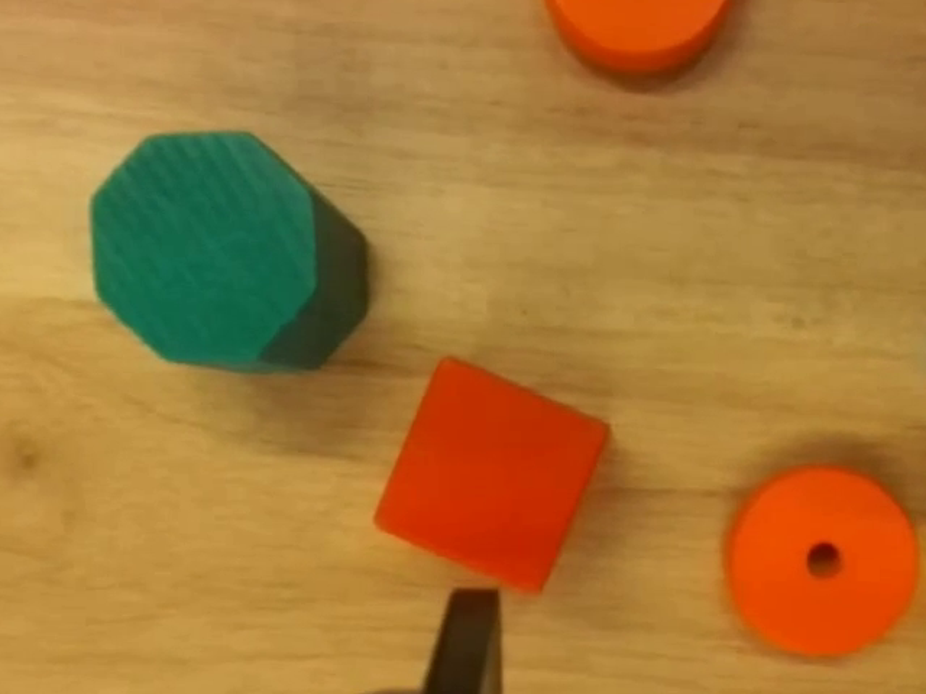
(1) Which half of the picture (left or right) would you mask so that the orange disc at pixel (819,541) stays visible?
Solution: Left
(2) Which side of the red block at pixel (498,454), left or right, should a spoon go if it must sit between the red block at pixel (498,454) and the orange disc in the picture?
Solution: Right
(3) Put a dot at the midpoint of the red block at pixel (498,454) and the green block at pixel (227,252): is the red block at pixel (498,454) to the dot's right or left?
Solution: Right
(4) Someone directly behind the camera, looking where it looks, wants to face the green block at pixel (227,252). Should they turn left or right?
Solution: Left
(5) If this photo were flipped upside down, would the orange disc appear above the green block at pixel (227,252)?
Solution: Yes
